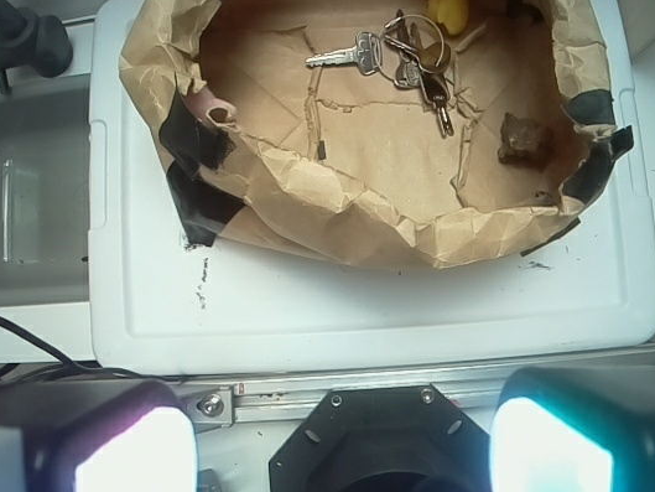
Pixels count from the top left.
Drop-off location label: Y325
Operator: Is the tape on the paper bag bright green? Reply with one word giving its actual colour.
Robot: Black
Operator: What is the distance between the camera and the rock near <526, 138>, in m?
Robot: 0.270 m from the camera.
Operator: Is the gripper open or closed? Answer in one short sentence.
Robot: The gripper is open.
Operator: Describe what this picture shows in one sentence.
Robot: An open brown paper bag holding a bunch of keys, a small brown lump and something yellow sits on a white plastic surface, with parts of a gripper at the bottom edge of the view.
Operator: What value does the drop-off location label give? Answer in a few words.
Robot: It gives Y325.
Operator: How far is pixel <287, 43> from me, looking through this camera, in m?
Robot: Approximately 0.313 m.
